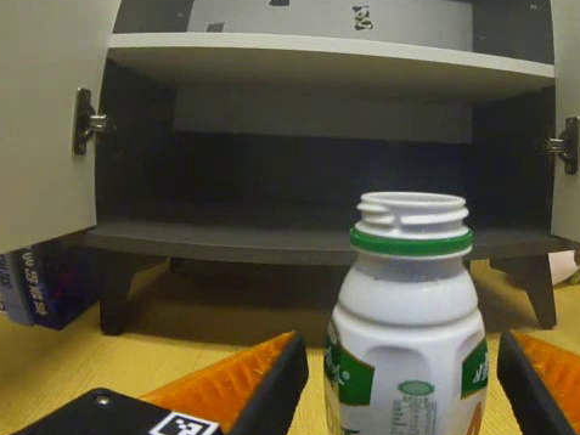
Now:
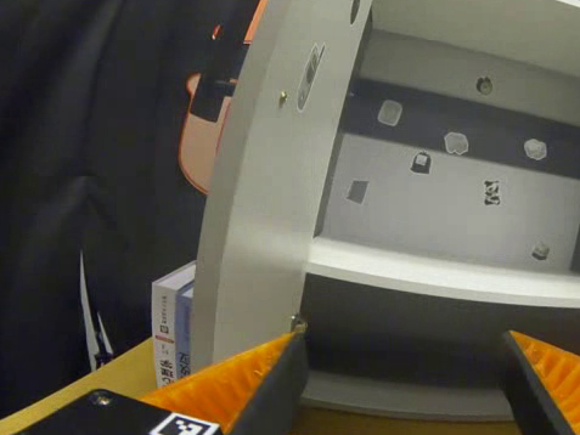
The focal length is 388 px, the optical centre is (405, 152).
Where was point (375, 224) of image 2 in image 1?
hidden
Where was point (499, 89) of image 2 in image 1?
out of view
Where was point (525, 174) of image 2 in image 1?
out of view
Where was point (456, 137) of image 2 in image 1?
out of view
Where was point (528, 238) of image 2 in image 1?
hidden
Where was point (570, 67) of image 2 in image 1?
out of view
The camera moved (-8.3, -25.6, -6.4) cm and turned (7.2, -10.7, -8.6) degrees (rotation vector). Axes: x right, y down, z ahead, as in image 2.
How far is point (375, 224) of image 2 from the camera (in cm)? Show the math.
Match in image 1: hidden, so can't triangulate
Depth ≈ 68.9 cm
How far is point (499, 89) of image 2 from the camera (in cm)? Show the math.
Match in image 1: out of view, so can't triangulate
Depth ≈ 72.7 cm
